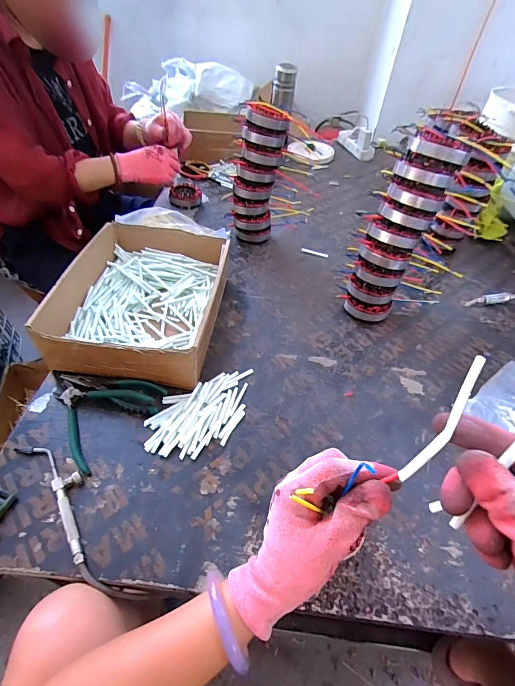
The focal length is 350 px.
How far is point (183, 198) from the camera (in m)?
0.901
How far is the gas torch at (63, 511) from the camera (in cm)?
42.0
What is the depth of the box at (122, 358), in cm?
60.9
